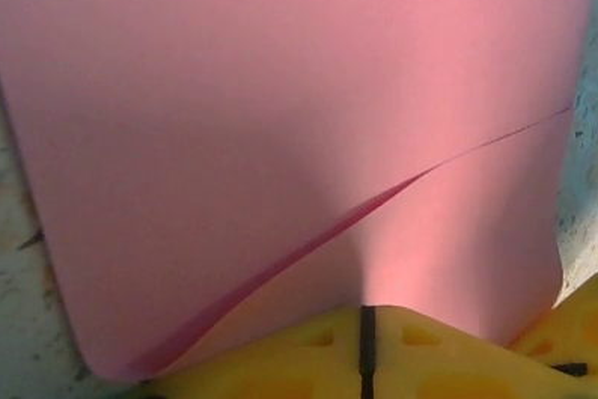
- which direction should the robot hand go, and how much, to face the paper at pixel (283, 17) straight on
- left by 0.9 cm, up by 5.4 cm
